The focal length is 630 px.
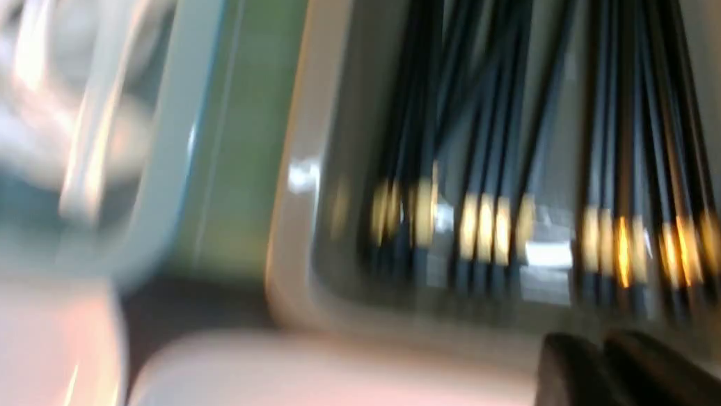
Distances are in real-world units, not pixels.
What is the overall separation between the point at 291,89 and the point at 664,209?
16.9 centimetres

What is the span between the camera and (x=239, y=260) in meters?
0.271

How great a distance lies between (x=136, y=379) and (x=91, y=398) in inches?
0.76

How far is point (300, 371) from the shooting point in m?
0.264

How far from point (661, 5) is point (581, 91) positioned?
2.10 inches

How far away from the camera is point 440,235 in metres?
0.273

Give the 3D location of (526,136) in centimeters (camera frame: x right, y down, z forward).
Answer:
(7.3, -2.9, 27.9)

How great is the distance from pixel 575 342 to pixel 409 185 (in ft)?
0.542

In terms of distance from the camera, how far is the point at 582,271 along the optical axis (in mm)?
274

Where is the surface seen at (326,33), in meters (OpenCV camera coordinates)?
(-0.015, -0.074, 0.276)

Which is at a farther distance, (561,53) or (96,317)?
(561,53)

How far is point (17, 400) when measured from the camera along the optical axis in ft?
0.849

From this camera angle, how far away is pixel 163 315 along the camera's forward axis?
0.866ft

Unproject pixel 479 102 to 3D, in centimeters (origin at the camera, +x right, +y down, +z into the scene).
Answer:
(5.2, -4.4, 27.8)

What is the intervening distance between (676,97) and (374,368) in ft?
0.587

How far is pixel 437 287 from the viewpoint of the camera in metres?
0.271

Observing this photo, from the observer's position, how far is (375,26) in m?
0.278

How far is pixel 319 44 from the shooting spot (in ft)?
0.907

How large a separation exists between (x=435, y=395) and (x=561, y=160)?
11.5 cm

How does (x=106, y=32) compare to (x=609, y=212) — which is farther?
(x=609, y=212)

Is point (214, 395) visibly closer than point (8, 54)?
No
